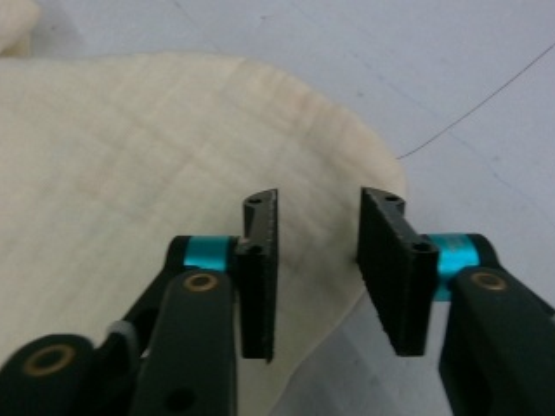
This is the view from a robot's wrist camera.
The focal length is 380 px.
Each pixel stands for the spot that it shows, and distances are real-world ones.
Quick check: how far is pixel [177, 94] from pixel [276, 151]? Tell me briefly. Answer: Straight line: 0.035 metres.
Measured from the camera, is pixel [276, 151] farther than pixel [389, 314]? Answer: yes
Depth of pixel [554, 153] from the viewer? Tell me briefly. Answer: Estimated at 0.118 metres.
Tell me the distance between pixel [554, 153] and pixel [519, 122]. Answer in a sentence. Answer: They're about 0.014 metres apart.
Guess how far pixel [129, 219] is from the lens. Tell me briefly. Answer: 0.098 metres, roughly.
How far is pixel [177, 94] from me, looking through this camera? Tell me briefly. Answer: Roughly 0.111 metres.
